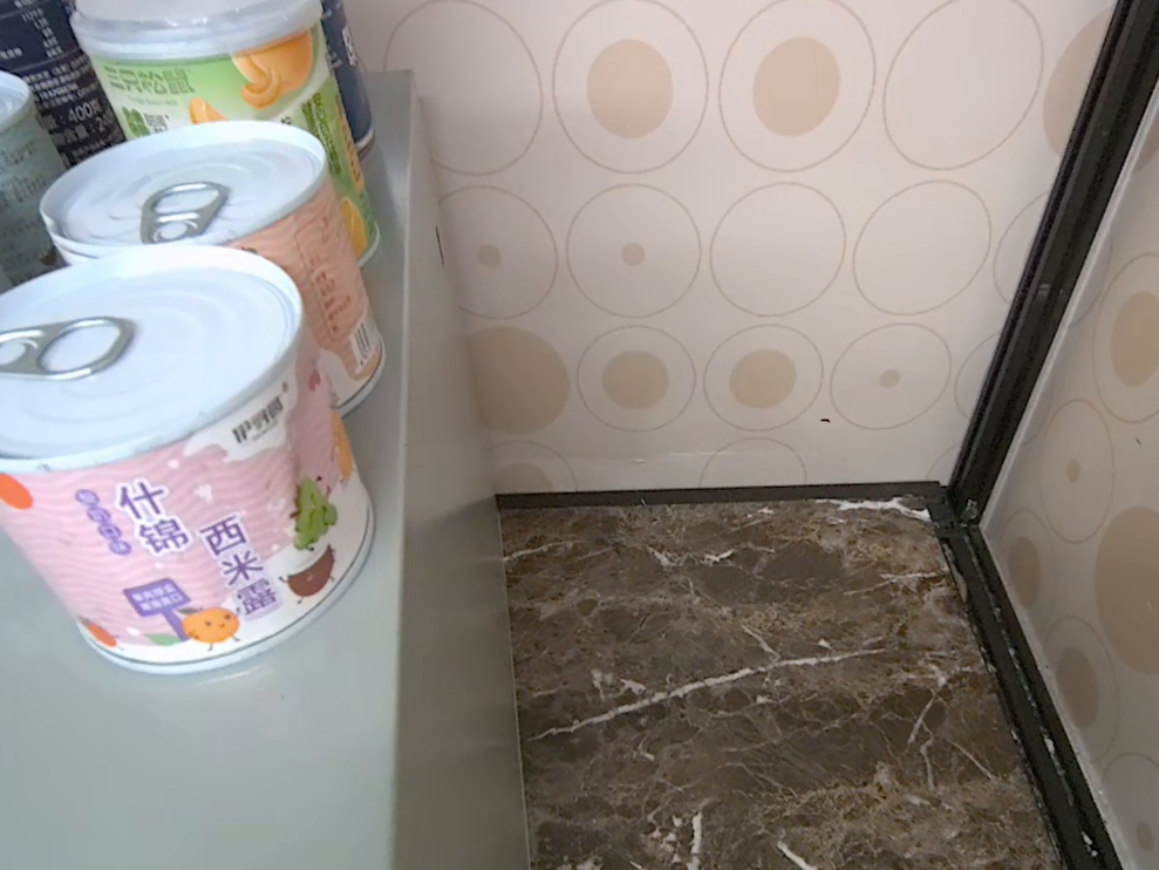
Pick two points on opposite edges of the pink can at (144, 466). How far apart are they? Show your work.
True size ~ 9.4 cm
Edge pixels: (75, 266), (213, 665)
Size in pixels = sqrt((213 - 75)**2 + (665 - 266)**2) = 422 px
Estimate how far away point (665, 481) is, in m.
0.76
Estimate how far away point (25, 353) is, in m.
0.17
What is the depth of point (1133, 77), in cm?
49.9
